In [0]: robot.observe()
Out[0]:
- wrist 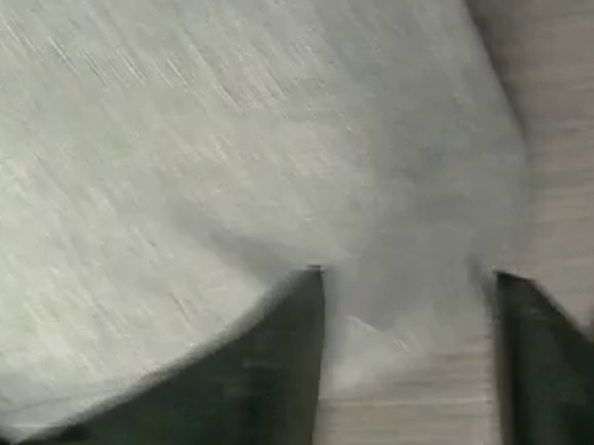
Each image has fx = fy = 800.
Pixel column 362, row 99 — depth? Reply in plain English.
Around 187mm.

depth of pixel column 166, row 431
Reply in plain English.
Estimated at 78mm.

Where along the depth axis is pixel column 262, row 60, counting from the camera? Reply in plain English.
Roughly 190mm.

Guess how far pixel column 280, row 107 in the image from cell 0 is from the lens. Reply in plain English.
The camera is 194mm from pixel column 280, row 107 in the image from cell 0.

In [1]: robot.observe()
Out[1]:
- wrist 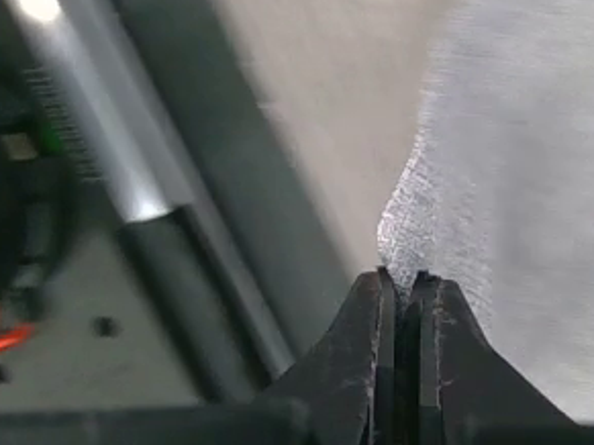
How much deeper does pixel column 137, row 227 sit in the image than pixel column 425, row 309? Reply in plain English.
96mm, approximately.

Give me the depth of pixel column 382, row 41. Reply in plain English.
Its depth is about 180mm.

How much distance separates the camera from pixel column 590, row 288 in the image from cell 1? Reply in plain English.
I'd say 176mm.

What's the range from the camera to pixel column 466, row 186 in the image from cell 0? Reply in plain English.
That's 187mm.

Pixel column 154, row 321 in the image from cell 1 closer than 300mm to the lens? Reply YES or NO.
YES

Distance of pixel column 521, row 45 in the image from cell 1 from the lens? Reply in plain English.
Roughly 168mm from the viewpoint.

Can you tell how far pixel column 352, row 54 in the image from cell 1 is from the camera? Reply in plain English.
Pixel column 352, row 54 in the image from cell 1 sits about 183mm away.

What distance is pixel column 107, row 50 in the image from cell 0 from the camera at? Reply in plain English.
Looks like 201mm.

